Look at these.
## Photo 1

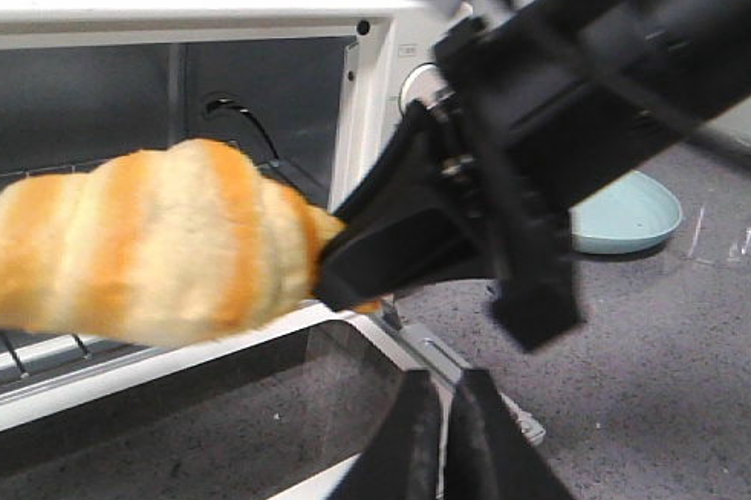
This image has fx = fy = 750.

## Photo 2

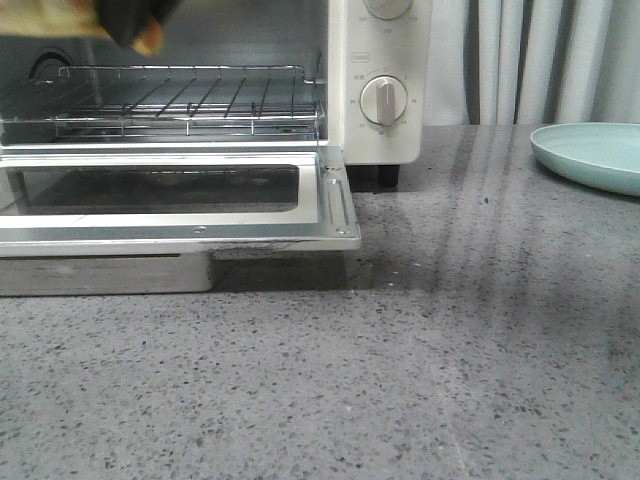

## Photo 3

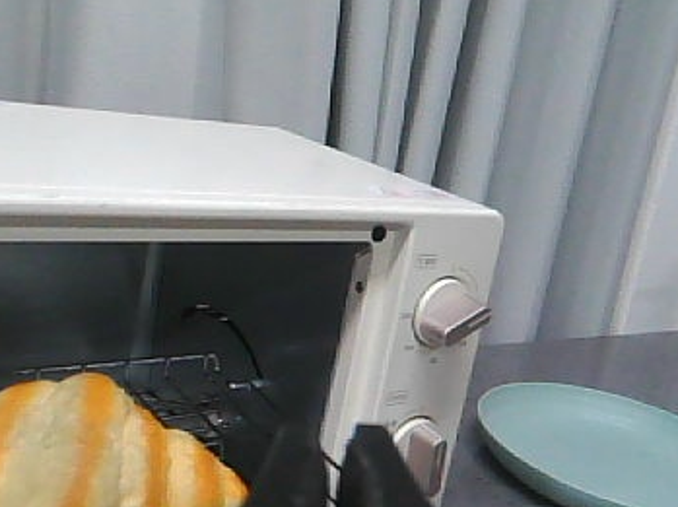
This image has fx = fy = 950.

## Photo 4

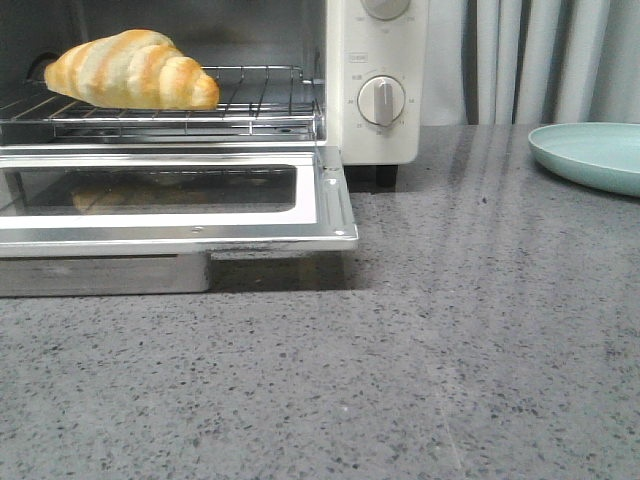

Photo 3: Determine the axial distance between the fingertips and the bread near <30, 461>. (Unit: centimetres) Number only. 19.1
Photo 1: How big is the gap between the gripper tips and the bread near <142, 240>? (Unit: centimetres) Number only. 15.1
